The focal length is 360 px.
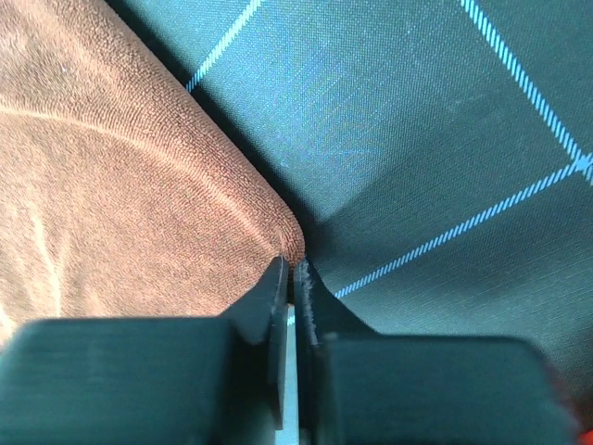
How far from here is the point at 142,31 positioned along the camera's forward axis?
0.14m

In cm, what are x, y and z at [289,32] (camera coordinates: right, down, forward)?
(-0.3, -6.4, 12.2)

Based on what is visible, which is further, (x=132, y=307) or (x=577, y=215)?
(x=132, y=307)

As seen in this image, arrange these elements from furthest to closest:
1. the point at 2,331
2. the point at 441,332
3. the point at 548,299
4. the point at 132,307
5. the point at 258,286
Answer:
the point at 2,331, the point at 132,307, the point at 441,332, the point at 548,299, the point at 258,286

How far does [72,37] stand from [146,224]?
8.5cm

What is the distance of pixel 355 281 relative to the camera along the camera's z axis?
0.498ft

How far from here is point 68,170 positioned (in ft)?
0.61

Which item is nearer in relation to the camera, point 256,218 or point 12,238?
point 256,218

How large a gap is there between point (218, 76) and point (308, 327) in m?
0.10

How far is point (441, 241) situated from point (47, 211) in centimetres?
20.9

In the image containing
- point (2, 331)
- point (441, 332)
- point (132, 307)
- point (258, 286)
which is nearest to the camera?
point (258, 286)

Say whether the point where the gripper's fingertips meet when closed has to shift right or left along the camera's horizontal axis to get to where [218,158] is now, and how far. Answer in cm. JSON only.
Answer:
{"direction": "left", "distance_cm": 2.9}

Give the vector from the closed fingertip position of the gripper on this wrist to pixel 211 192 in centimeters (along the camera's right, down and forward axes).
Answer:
(-3.4, -3.1, 0.4)

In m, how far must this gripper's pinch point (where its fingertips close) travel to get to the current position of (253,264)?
0.02

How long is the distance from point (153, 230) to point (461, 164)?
5.56 inches

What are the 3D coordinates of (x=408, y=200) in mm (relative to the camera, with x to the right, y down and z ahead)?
(40, -8, 131)

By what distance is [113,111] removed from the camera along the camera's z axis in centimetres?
15.1

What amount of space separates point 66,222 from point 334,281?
0.16 metres

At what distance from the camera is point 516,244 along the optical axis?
12.3 centimetres

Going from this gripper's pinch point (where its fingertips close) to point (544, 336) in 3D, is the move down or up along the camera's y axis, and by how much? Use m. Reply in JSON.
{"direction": "down", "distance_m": 0.024}

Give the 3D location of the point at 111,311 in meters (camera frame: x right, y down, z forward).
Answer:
(-0.112, 0.054, 0.217)

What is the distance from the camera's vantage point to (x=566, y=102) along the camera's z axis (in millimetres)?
103

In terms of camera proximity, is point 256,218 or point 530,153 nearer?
point 530,153

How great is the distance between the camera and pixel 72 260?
0.21m

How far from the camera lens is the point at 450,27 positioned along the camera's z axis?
10.6cm

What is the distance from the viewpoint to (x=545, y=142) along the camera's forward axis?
109 millimetres

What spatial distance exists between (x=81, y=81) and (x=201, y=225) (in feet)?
0.26
